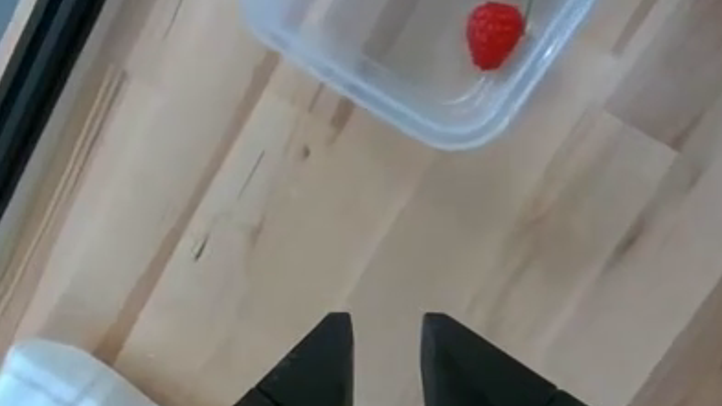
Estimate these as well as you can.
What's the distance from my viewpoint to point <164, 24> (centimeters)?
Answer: 29.7 cm
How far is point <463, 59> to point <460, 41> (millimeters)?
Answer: 8 mm
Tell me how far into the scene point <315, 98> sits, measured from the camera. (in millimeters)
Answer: 287 mm
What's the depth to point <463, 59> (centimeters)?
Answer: 27.7 cm
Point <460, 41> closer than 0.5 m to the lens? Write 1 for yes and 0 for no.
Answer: 1
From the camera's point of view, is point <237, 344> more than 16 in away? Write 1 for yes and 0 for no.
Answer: 0
